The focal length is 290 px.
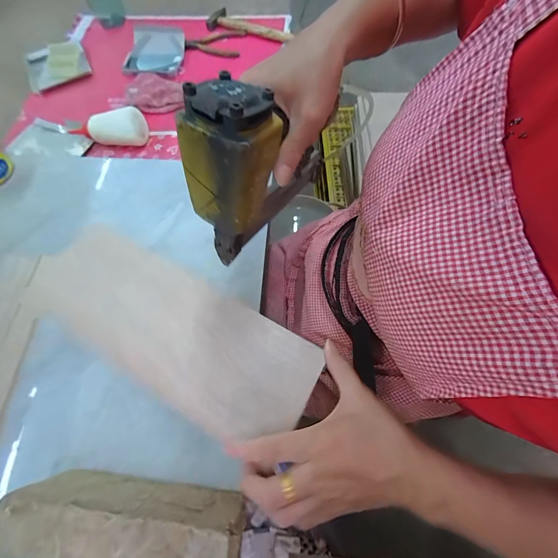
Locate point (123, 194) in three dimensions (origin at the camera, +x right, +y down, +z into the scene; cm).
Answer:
(-27.2, -14.8, 50.3)

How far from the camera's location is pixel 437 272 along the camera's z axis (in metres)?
0.189

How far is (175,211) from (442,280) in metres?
0.428

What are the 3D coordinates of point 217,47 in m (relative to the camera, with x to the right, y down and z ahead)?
(-0.146, -0.550, 0.683)

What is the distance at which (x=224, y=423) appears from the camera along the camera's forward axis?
0.275 metres

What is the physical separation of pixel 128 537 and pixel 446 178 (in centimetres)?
36.7

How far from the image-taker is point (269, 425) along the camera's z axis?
0.275 meters

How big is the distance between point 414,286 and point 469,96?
122mm

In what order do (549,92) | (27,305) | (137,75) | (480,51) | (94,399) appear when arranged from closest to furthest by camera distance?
(549,92) < (480,51) < (94,399) < (27,305) < (137,75)

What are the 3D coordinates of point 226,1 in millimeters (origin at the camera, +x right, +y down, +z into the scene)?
(-166, -870, 903)

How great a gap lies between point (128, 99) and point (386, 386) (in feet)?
2.392

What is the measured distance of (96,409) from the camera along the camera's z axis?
365 millimetres

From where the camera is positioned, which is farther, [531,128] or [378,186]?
[378,186]

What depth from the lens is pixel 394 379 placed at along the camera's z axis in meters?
0.368

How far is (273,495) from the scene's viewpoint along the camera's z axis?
228 mm

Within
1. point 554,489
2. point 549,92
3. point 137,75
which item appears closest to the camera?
point 549,92

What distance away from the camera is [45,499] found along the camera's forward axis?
25.3cm

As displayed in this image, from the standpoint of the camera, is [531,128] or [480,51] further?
[480,51]

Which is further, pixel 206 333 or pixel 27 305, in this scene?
pixel 27 305

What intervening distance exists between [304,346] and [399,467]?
0.425 feet

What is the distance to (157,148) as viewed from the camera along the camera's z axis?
1.846 ft

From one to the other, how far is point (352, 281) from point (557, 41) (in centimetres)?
23.9

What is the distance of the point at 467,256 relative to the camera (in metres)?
0.179
